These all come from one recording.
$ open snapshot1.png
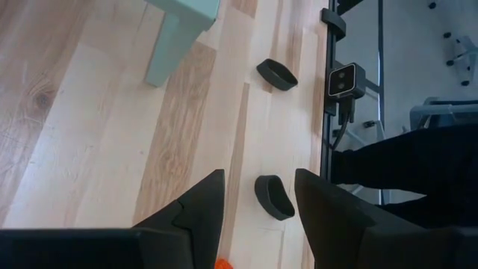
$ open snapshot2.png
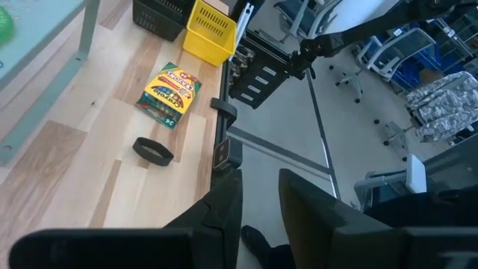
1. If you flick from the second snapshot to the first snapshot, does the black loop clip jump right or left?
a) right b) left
a
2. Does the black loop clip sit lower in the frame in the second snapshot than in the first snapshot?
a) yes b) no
a
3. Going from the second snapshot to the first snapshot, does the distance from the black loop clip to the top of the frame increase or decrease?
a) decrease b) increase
a
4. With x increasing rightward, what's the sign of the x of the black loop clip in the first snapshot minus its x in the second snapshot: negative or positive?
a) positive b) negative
a
